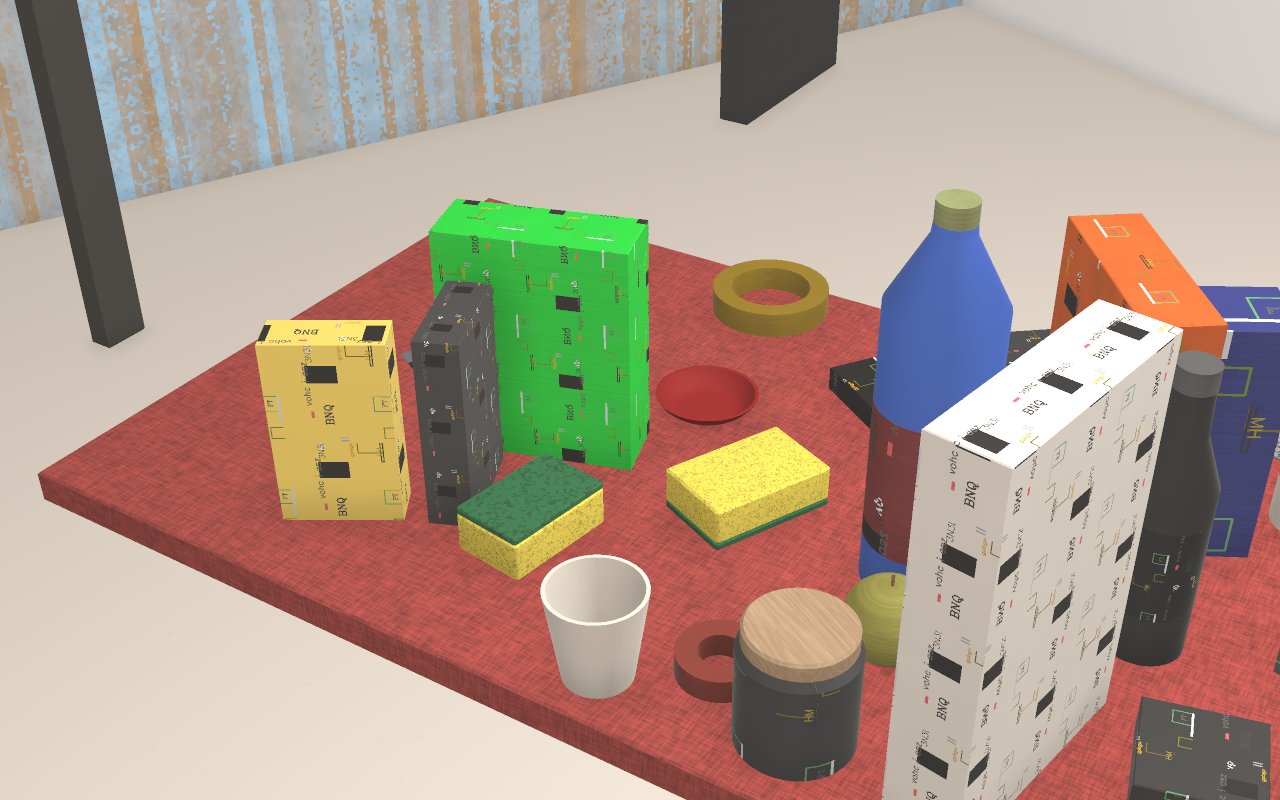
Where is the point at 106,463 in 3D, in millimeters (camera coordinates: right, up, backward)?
(-448, -53, -1314)

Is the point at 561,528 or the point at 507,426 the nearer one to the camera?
the point at 561,528

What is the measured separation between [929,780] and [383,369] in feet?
1.641

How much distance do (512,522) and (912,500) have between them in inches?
11.74

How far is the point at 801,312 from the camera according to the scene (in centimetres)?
147.3

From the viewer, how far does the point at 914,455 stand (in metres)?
1.077

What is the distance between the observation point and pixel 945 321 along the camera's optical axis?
1021 millimetres

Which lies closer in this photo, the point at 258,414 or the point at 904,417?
the point at 904,417

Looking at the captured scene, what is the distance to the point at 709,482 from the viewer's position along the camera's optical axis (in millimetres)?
1220

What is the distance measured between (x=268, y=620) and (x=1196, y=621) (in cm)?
166.5

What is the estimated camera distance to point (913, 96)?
4266 millimetres

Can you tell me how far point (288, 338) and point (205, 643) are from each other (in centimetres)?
138.4

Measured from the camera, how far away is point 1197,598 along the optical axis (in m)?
1.156

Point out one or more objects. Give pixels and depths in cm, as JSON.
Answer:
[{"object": "jar", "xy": [797, 684], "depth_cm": 96.0}, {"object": "bottle", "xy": [1175, 518], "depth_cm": 102.5}]

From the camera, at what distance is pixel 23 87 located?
3500 mm

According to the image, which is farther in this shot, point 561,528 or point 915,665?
point 561,528

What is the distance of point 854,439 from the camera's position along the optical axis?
1335 millimetres

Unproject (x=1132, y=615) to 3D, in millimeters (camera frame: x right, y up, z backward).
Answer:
(340, -149, -1077)
